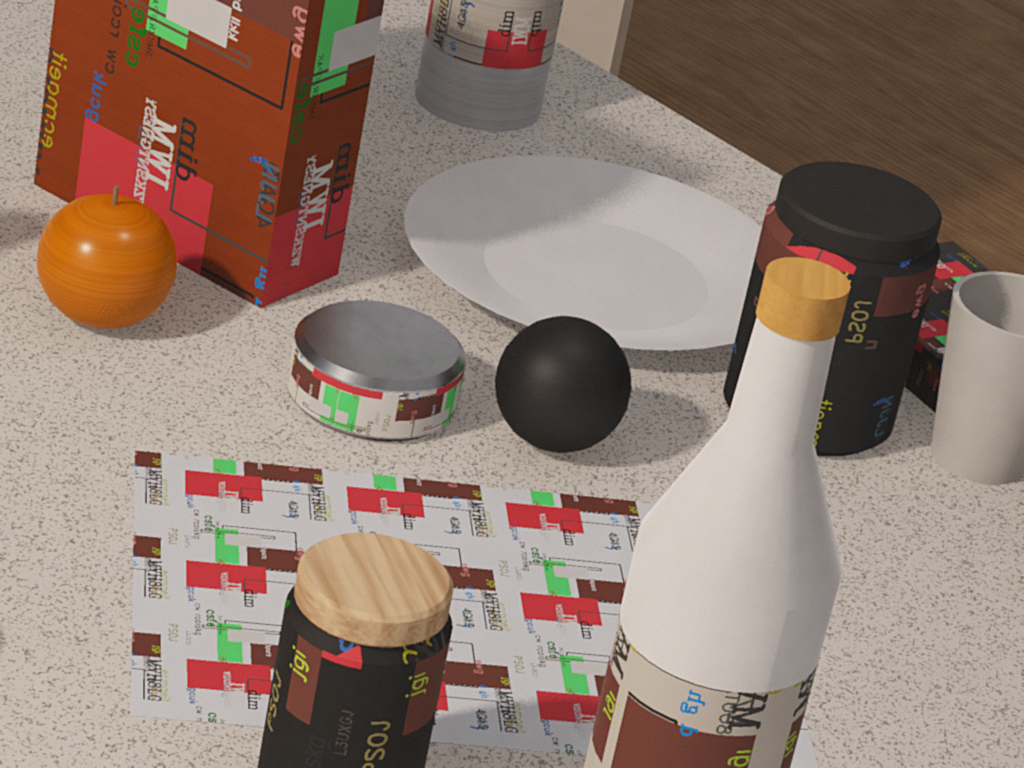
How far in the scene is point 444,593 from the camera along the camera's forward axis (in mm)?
1295

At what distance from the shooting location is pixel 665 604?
1190 mm

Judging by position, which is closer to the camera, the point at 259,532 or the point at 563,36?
the point at 259,532

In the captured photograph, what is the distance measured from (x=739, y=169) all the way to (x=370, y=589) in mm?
707

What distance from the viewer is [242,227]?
1.68 metres

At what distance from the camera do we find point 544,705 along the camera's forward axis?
1430 mm

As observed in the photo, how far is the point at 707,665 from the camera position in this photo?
1191 millimetres

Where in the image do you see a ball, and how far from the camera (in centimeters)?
(563, 384), 157.7 centimeters

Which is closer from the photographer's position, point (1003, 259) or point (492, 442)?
point (492, 442)

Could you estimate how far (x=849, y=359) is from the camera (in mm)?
1627

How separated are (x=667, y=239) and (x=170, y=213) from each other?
0.29m

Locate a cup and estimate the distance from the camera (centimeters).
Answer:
[983,381], 163.3 centimeters

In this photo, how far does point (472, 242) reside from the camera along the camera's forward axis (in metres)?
1.78

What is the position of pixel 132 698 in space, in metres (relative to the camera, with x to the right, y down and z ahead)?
(-0.159, 0.132, 1.382)

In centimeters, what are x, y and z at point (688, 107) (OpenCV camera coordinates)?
(20.1, -31.5, 376.5)

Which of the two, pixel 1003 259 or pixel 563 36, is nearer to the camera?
pixel 563 36

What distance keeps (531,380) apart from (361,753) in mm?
323

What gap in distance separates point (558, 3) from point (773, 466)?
2.548 ft

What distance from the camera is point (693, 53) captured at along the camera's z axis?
12.798 feet
